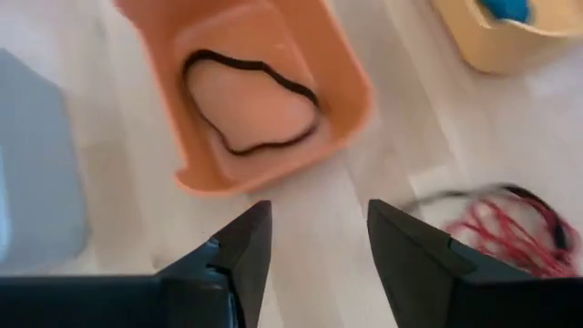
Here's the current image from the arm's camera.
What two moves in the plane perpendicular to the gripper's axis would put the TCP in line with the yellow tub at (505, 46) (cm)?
right: 15.6 cm, up: 6.1 cm
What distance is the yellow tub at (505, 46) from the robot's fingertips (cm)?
22.5 cm
